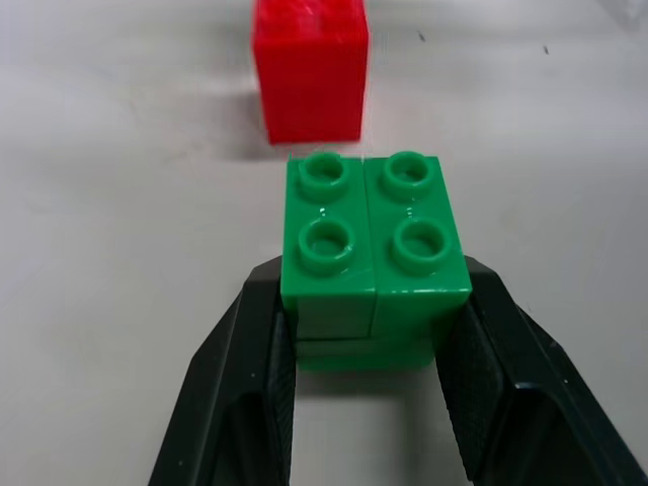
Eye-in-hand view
> depth of the point at <419, 359>
I need it in centimeters.
I'd estimate 8.8 centimetres.
> depth of the point at <317, 262>
I need it in centimeters.
I'd estimate 6.9 centimetres.
> depth of the point at <416, 35>
I need it in centimeters.
I'd estimate 16.6 centimetres.
> depth of the point at <560, 349>
I need it in centimeters.
I'd estimate 6.4 centimetres.
> depth of the point at <385, 469>
I need it in centimeters.
I'd estimate 8.1 centimetres.
> depth of the point at <331, 404>
I need it in centimeters.
I'd estimate 8.5 centimetres.
